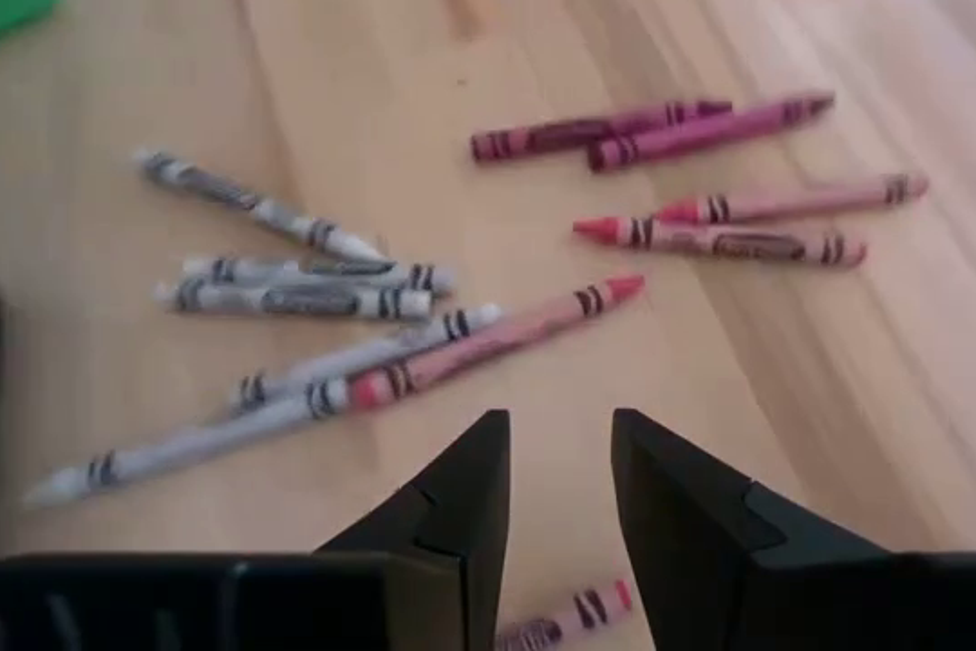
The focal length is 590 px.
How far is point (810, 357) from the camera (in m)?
0.174
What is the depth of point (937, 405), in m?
0.170
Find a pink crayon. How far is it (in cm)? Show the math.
Pixel: (830, 250)
Edge pixels: (573, 228), (867, 250)
Apparent size = sqrt((867 - 573)^2 + (250 - 228)^2) = 295 px
Real size: about 9.2 cm
Distance = focal length * real size / apparent size = 590 * 9.2 / 295 = 18.4 cm
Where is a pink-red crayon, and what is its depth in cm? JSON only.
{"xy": [617, 152], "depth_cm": 19.1}
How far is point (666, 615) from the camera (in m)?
0.080
